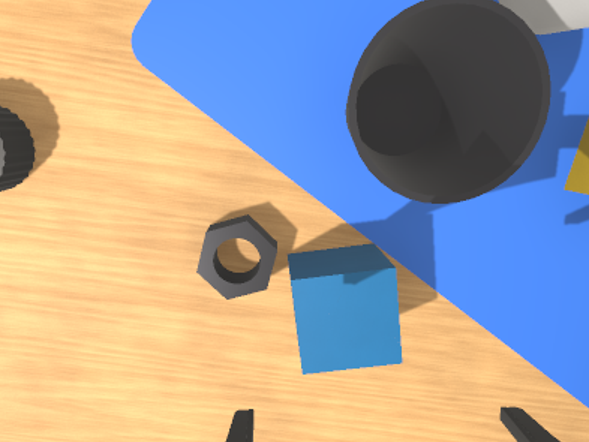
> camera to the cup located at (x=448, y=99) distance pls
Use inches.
About 9.9 in.
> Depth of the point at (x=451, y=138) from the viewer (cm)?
The camera is 24.2 cm from the point at (x=451, y=138).
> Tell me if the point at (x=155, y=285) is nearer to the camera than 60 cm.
yes
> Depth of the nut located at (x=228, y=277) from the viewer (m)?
It's about 0.262 m away.
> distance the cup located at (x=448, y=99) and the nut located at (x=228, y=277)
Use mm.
I'd say 145 mm.
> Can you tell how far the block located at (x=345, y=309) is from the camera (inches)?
It's about 9.0 in away.
